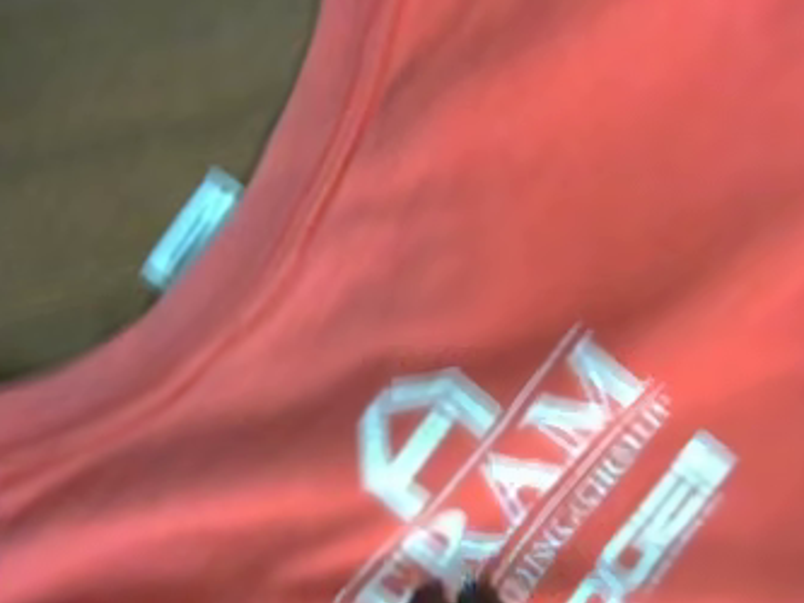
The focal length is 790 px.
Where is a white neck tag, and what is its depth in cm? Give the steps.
Pixel: (191, 227)
Edges: (150, 287), (232, 176)
Size in pixels = √((232 - 150)² + (287 - 176)²) = 138 px
True size ≈ 4.0 cm
Depth = focal length · true size / size in pixels = 790 · 4.0 / 138 = 22.9 cm
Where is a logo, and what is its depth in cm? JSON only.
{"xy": [534, 488], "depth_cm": 22.7}
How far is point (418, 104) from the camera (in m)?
0.23
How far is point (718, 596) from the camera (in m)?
0.23
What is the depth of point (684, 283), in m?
0.23
